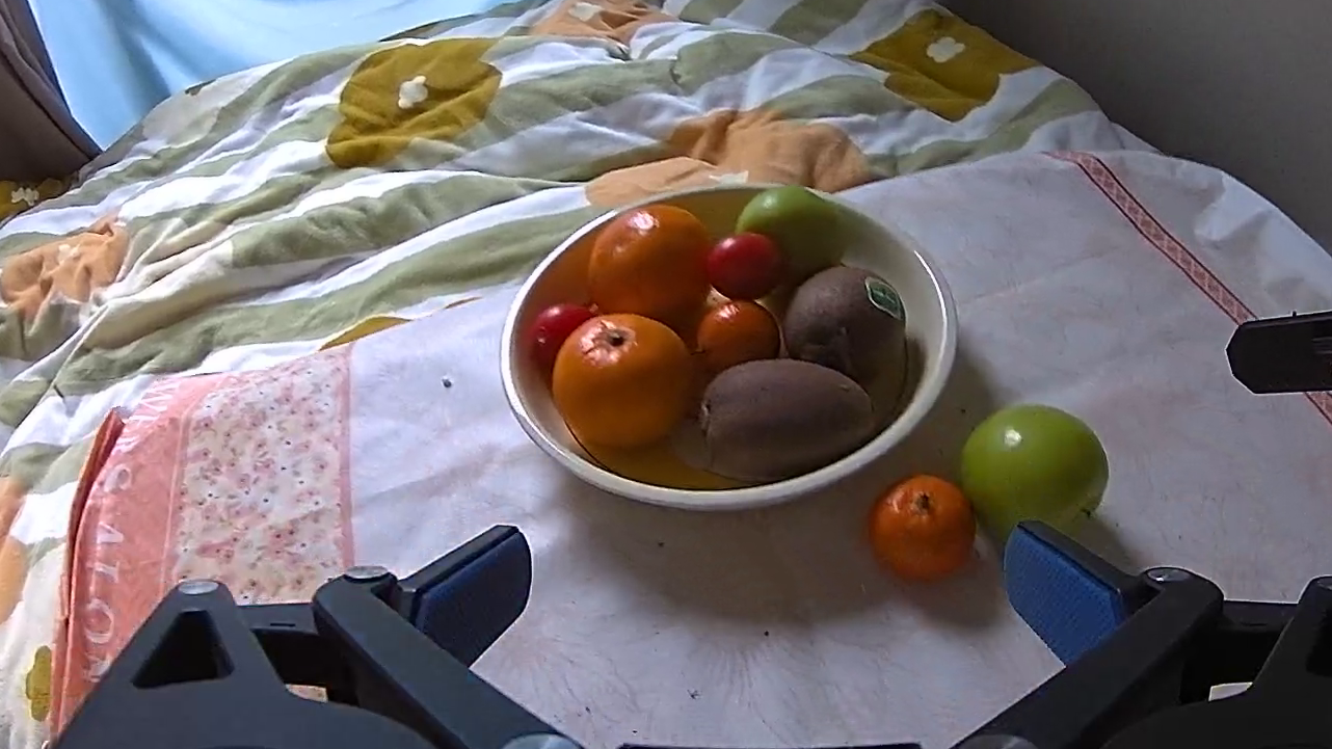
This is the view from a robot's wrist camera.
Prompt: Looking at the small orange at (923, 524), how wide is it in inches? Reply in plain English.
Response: It's about 1.5 in across.

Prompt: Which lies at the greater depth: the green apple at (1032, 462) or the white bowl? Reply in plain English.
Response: Looks like the white bowl.

